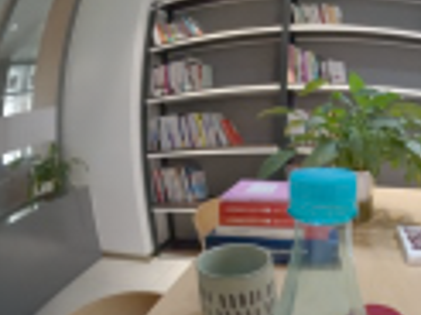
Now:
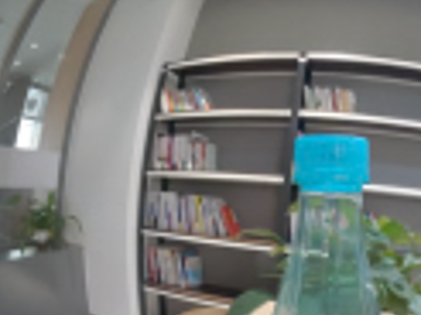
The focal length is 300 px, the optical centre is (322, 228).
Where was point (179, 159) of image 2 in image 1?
[176, 83]
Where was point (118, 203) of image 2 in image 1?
[121, 135]
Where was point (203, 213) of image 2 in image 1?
[205, 128]
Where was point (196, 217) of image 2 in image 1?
[198, 133]
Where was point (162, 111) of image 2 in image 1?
[155, 44]
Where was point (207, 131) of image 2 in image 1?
[200, 55]
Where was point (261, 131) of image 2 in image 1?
[253, 48]
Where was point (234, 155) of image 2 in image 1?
[229, 72]
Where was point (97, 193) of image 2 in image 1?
[99, 131]
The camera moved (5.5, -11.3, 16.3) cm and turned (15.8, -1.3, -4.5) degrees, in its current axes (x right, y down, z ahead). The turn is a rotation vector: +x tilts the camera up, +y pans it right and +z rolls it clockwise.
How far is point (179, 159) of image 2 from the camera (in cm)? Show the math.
Match in image 1: (176, 83)
Lens distortion: too large to triangulate
Depth ~ 190.1 cm
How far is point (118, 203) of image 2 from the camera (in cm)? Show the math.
Match in image 1: (121, 135)
Lens distortion: too large to triangulate
Depth ~ 178.0 cm
